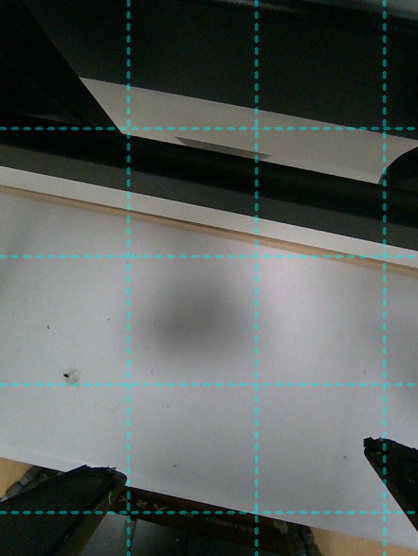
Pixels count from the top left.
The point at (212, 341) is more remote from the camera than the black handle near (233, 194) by 6.1 inches.
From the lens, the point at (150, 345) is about 8.9 inches away.
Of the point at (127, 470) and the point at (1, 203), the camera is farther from the point at (1, 203).
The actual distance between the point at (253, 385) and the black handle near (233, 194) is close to 6.7 inches.
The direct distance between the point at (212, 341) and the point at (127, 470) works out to 3.4 inches.
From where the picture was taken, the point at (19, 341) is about 9.0 inches away.
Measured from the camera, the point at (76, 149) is 2.8 inches away.
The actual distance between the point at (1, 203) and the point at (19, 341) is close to 3.6 inches.
